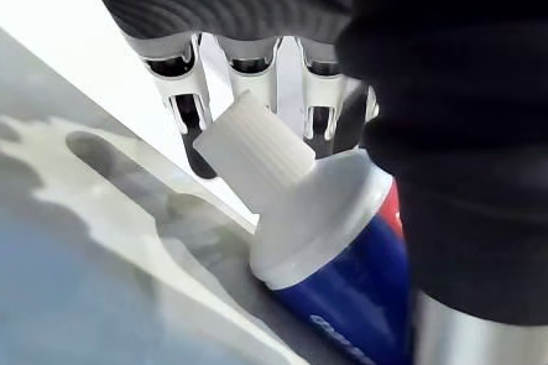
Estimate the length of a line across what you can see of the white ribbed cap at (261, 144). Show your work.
True size ≈ 2.0 cm
Edges: (225, 180), (283, 124)
Apparent size = sqrt((283 - 225)^2 + (180 - 124)^2) = 81 px
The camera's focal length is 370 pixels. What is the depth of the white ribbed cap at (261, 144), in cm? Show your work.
Distance from the camera = focal length * true size / apparent size = 370 * 2.0 / 81 = 9.1 cm
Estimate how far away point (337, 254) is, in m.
0.08
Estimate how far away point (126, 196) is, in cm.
8.5
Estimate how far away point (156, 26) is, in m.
0.07
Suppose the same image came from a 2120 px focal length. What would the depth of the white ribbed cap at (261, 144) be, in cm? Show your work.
Distance from the camera = focal length * true size / apparent size = 2120 * 2.0 / 81 = 52.3 cm
